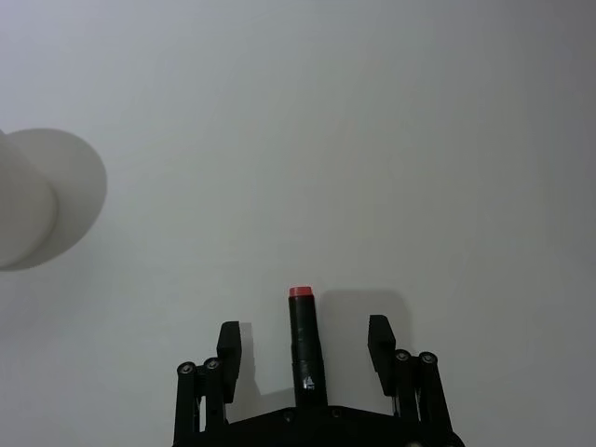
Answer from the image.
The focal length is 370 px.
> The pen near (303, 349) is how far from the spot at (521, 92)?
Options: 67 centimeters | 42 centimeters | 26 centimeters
26 centimeters
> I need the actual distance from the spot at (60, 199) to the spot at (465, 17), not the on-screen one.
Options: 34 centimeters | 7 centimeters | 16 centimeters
34 centimeters
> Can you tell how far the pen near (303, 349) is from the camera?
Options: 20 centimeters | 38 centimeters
20 centimeters
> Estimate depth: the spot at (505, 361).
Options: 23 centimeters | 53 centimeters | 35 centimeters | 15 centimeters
23 centimeters
